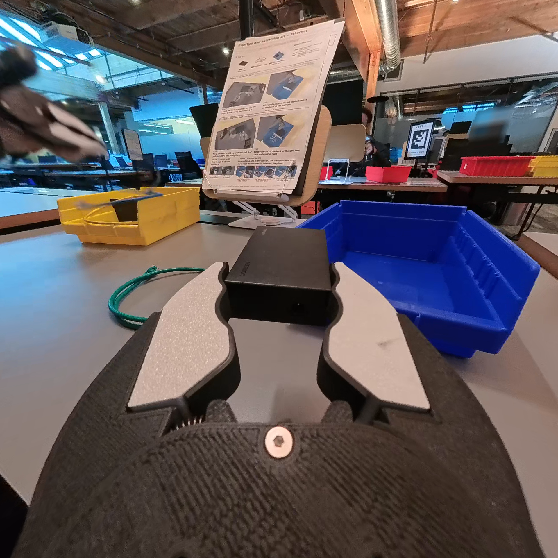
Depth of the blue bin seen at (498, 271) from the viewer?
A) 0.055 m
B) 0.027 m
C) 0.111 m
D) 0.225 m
D)
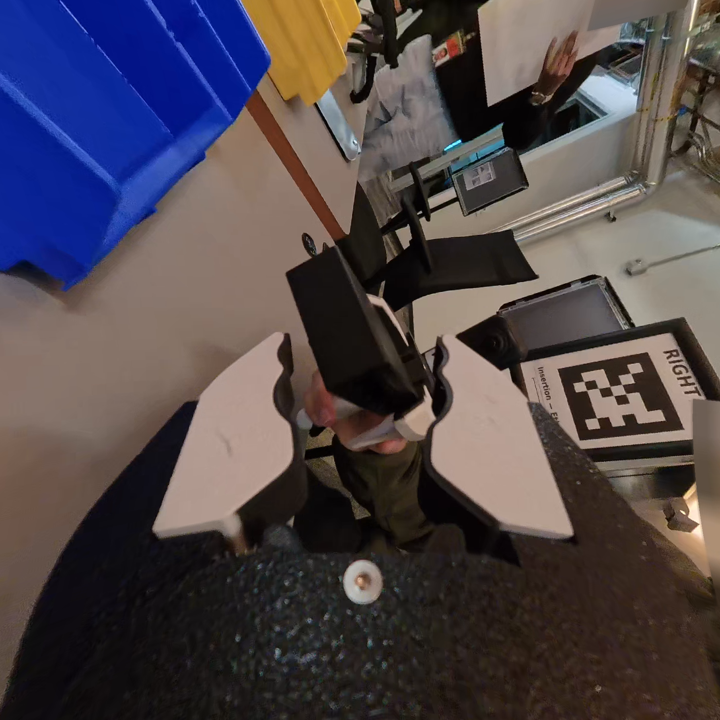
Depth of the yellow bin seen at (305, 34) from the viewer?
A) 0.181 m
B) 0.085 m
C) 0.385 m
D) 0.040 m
C)
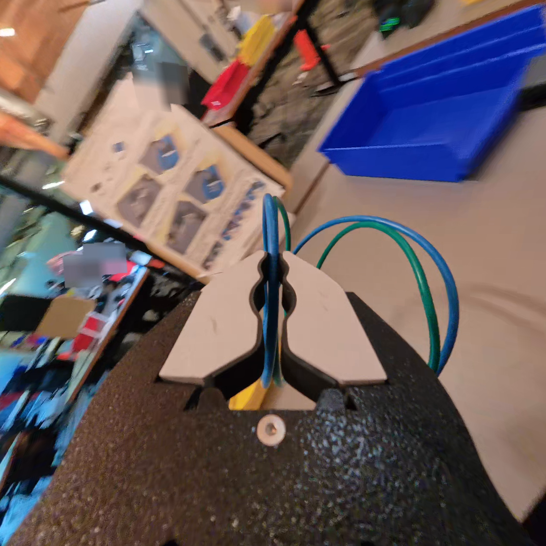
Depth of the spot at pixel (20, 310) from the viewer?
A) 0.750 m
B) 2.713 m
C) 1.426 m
C)
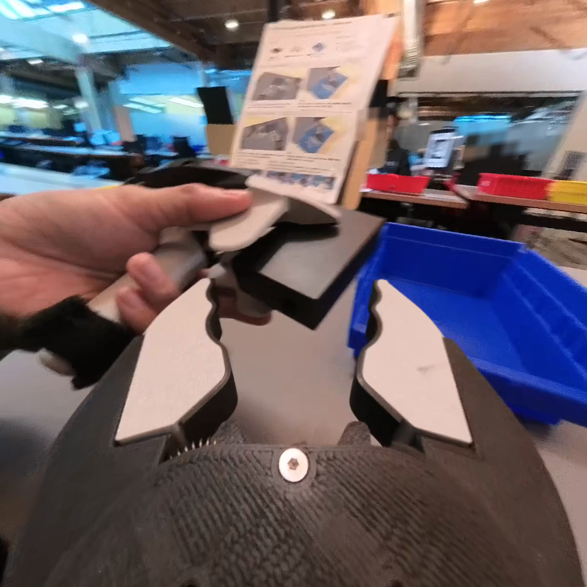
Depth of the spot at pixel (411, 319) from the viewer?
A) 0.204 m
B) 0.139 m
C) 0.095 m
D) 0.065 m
C)
